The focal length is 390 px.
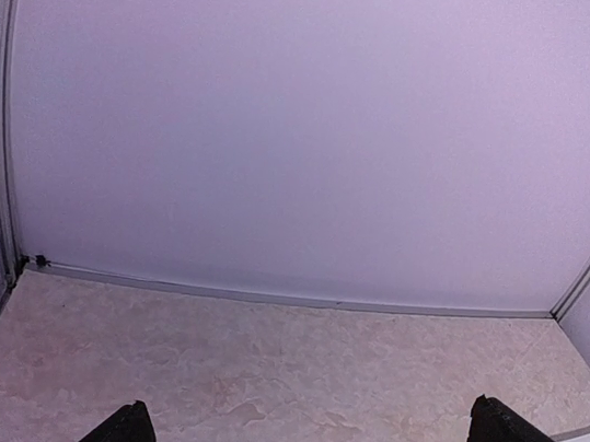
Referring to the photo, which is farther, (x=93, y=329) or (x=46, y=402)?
(x=93, y=329)

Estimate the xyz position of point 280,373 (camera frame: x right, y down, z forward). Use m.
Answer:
(-0.019, 0.197, 0.475)

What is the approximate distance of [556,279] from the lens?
0.768 m

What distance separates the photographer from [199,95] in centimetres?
43.0

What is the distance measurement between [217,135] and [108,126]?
5.38 inches

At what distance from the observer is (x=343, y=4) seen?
396 mm

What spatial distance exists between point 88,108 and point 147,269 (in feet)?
0.838

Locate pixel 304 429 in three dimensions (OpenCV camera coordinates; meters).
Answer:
(0.011, 0.246, 0.411)

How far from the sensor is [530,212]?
0.630m

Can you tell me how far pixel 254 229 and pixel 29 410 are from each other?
38.1 cm

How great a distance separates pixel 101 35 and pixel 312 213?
0.366 m

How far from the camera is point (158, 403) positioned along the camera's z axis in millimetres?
386

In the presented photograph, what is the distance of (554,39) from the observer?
1.469 ft

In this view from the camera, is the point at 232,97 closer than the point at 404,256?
Yes

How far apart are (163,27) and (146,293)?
1.170 feet

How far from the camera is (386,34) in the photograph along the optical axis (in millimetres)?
424

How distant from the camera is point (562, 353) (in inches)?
26.48

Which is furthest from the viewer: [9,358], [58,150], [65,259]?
[65,259]

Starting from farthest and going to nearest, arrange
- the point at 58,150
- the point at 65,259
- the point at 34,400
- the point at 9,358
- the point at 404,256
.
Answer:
the point at 404,256 → the point at 65,259 → the point at 58,150 → the point at 9,358 → the point at 34,400

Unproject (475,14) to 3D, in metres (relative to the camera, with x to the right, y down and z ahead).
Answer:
(0.234, -0.273, 0.419)

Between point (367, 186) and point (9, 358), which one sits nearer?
point (9, 358)

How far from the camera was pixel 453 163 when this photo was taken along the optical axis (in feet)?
1.781

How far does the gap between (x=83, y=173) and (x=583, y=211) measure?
913 millimetres
